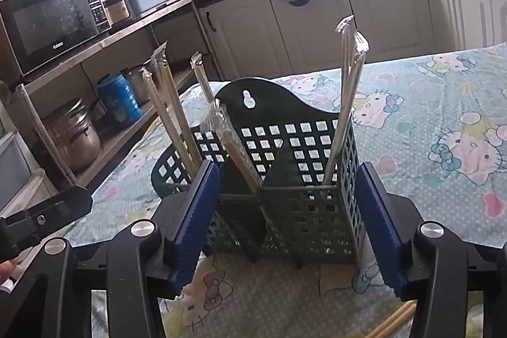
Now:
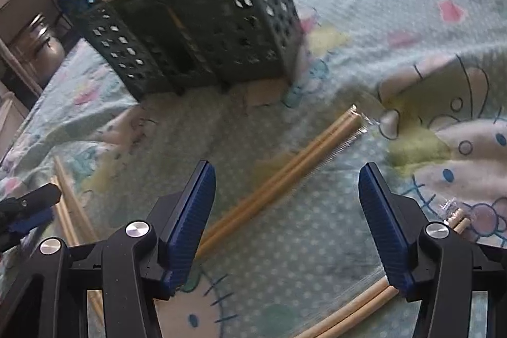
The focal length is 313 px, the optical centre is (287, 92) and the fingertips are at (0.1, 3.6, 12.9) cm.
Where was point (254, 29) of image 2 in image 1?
[332, 224]
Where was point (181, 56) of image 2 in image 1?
[257, 229]
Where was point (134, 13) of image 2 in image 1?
[226, 203]
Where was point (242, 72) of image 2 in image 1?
[316, 257]
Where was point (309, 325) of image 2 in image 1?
out of view
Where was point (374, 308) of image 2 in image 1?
out of view
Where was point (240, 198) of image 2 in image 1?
out of view
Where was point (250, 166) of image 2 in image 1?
out of view
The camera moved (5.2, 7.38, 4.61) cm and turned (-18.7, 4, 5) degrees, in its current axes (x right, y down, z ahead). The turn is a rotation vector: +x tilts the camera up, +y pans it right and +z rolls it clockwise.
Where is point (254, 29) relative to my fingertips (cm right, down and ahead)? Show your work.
Same point in image 1: (332, 224)
Lens distortion: too large to triangulate
Estimated depth ≈ 20.7 cm
Right of the camera = (x - centre x) · depth / focal length = (254 - 287) · 20.7 / 313 = -2.2 cm
Down from the camera = (y - centre y) · depth / focal length = (29 - 92) · 20.7 / 313 = -4.2 cm
Offset = (right, down, depth) - fingertips = (-2.2, -4.2, 20.7) - (0.1, 3.6, 12.9) = (-2.3, -7.8, 7.8) cm
Between the fingers? no
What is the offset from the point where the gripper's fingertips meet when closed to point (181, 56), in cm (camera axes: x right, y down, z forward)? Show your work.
Same point in image 1: (257, 229)
Lens distortion: too large to triangulate
Estimated depth ≈ 24.5 cm
Right of the camera ≈ -8.7 cm
Down from the camera ≈ -3.0 cm
Offset = (right, down, depth) - fingertips = (-8.7, -3.0, 24.5) - (0.1, 3.6, 12.9) = (-8.8, -6.6, 11.6) cm
Between the fingers? no
